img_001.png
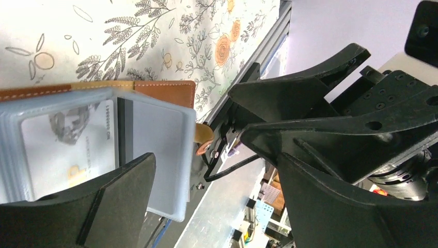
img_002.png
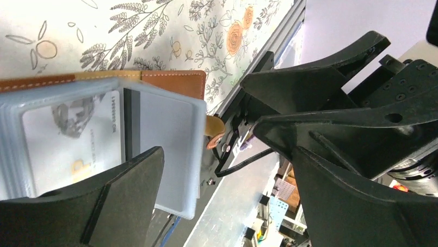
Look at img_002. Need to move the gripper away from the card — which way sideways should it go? right
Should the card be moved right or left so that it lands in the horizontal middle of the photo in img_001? right
